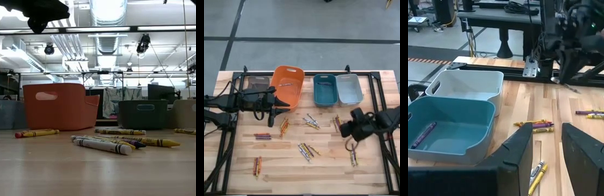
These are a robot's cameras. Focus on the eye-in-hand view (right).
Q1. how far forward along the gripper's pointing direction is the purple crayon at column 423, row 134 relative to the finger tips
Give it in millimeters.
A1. About 279 millimetres.

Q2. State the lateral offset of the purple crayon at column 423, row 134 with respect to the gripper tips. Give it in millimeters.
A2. About 280 millimetres left.

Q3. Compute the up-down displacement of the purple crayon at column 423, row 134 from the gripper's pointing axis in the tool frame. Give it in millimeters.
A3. Looks like 172 millimetres down.

